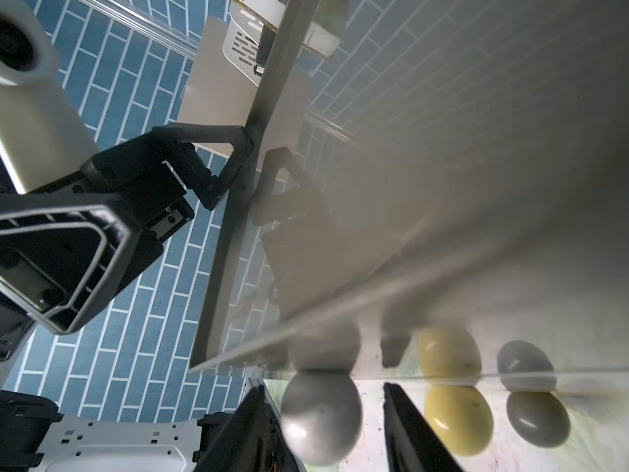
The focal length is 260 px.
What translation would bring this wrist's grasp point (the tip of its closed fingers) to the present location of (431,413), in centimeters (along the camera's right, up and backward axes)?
(5.3, -2.5, -2.8)

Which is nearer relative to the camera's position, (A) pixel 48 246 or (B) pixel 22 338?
(A) pixel 48 246

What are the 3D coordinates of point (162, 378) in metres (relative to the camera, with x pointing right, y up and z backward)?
(-0.387, -0.338, -0.669)

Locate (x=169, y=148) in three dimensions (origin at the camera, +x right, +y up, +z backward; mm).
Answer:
(-106, 60, -198)

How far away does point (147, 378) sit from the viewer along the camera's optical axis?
0.654 meters

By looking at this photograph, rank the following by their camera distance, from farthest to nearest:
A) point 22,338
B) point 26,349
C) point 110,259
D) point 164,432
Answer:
1. point 26,349
2. point 164,432
3. point 22,338
4. point 110,259

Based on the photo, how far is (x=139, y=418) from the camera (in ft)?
2.116

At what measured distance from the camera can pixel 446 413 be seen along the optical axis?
0.117 m

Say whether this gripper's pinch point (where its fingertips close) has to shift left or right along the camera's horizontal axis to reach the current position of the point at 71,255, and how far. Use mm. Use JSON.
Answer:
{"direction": "left", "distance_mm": 115}

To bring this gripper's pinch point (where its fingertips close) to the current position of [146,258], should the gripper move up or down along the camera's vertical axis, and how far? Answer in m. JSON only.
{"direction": "up", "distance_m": 0.039}

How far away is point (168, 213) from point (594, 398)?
307mm

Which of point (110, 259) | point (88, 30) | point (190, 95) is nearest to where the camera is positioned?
point (110, 259)

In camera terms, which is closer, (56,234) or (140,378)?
(56,234)

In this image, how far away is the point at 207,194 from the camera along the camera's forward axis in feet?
0.699

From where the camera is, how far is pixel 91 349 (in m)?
0.609

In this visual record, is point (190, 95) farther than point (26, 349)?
No

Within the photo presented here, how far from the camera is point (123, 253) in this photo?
0.394ft

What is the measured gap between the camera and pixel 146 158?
0.190 m

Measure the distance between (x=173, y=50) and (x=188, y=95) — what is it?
0.343 m

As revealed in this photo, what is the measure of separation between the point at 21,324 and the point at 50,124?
0.179 metres

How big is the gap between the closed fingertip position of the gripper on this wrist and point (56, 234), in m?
0.133

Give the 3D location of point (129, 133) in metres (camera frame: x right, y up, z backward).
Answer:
(-0.459, 0.237, -0.671)

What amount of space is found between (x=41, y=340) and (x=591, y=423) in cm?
87.3

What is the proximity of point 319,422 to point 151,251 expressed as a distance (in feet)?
0.532

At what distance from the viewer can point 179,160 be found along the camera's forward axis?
202 mm

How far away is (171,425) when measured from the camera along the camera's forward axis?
40.2 cm
